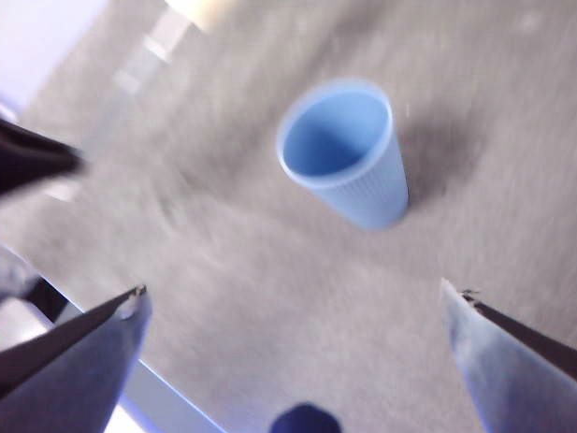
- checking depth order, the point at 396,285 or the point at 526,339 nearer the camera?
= point at 526,339
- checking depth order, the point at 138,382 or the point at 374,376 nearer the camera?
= point at 374,376
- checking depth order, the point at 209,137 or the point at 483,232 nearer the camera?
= point at 483,232
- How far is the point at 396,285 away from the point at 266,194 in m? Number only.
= 0.165
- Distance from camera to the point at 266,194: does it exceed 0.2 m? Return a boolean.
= True
